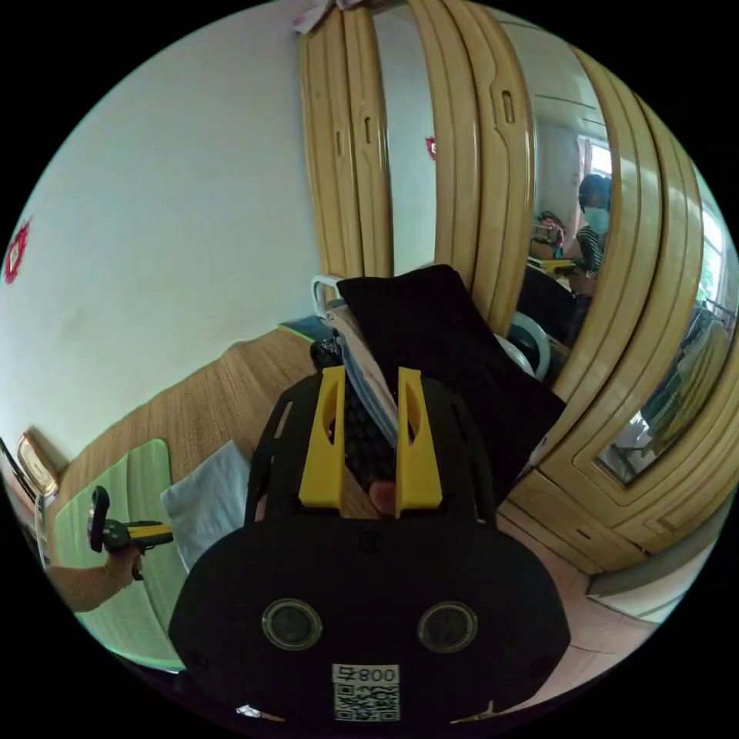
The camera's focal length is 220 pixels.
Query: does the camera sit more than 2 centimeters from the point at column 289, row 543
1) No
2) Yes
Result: 2) Yes
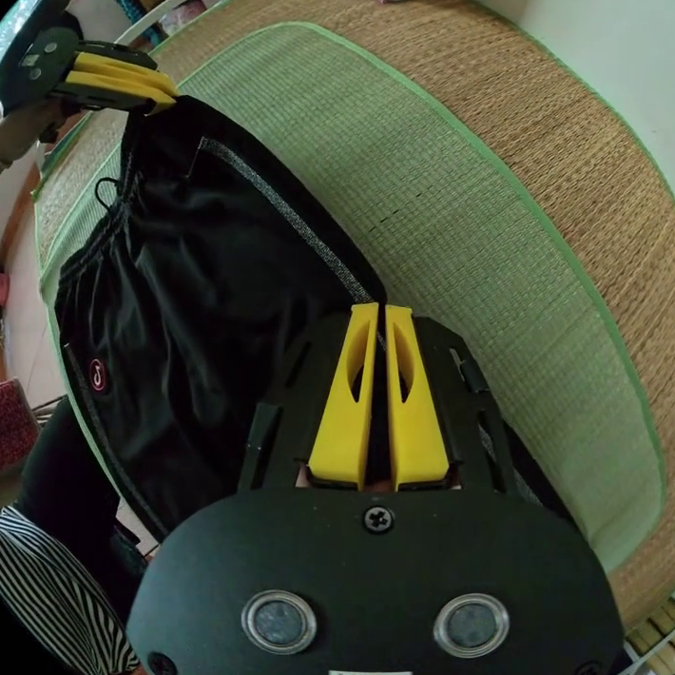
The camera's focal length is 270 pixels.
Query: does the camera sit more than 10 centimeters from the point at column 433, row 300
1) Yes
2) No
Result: 1) Yes
